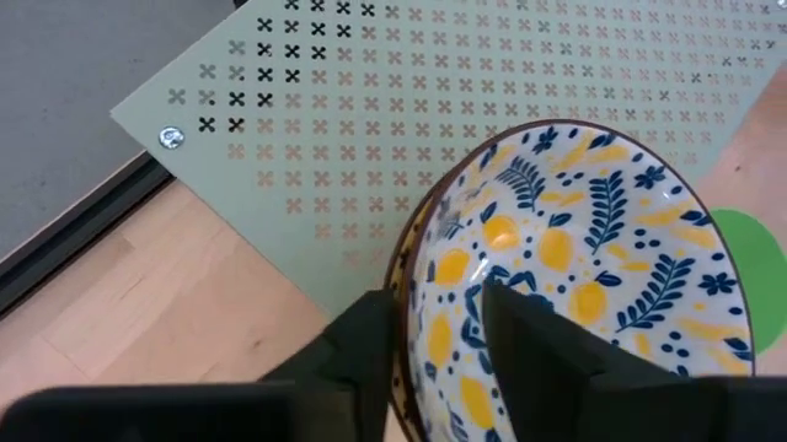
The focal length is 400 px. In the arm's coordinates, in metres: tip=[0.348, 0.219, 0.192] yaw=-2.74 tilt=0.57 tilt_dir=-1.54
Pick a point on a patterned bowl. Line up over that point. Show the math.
Patterned bowl: pixel (567, 216)
Going straight down, the gripper lands at: (389, 295)
Offset right in the picture: about 0.064 m
Offset up in the picture: about 0.030 m
Picture right, in the arm's axes = (cos(yaw), sin(yaw)) = (cos(-2.74), sin(-2.74)) = (-0.920, -0.391)
Picture up, in the arm's axes = (-sin(yaw), cos(yaw)) = (0.391, -0.920)
Move = offset right * picture right + offset up * picture up = 0.064 * (-0.920, -0.391) + 0.030 * (0.391, -0.920) = (-0.047, -0.053) m
Target = tip + move = (0.348, 0.219) + (-0.047, -0.053) = (0.301, 0.166) m
Distance to move = sqrt((-0.047)^2 + (-0.053)^2) = 0.071 m
Lined up before the move (within 0.02 m)? 0.071 >= 0.02, so no
